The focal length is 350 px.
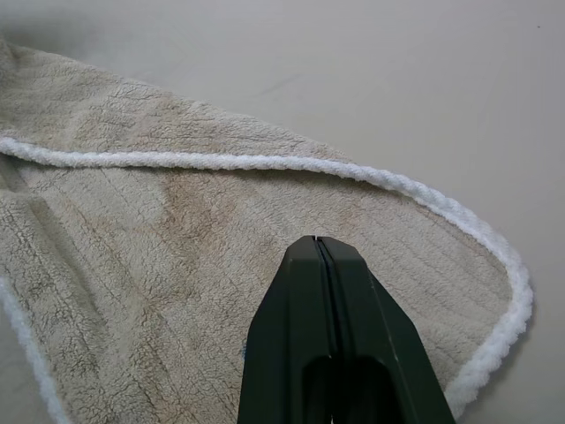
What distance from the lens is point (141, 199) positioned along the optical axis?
0.537 feet

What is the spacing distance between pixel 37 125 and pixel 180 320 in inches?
5.82

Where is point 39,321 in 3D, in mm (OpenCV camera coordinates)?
(-87, 40, 125)

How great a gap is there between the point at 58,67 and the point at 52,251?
14.5 cm

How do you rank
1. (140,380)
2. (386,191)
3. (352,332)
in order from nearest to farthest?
1. (352,332)
2. (140,380)
3. (386,191)

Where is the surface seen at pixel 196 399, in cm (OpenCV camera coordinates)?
(-2.6, 6.1, 11.2)

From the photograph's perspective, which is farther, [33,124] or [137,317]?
[33,124]

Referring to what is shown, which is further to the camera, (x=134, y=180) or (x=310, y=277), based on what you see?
(x=134, y=180)

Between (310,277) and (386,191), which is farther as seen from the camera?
(386,191)

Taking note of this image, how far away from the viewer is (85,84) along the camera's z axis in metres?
0.214

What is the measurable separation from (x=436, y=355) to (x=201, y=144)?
0.441 feet

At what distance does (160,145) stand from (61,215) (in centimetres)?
5.6

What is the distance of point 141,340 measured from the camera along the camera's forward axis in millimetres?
123

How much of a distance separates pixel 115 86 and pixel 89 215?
0.094m

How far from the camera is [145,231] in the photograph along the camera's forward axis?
0.497ft

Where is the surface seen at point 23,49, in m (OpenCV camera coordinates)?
(-0.176, -0.113, 0.239)

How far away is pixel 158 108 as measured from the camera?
0.635ft

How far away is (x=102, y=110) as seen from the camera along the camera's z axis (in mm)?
198

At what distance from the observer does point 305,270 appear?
0.236 ft

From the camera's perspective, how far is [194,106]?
0.627 feet

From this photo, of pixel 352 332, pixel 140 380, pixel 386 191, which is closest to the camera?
pixel 352 332

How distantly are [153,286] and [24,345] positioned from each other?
0.048 metres

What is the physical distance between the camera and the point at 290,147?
0.540 ft
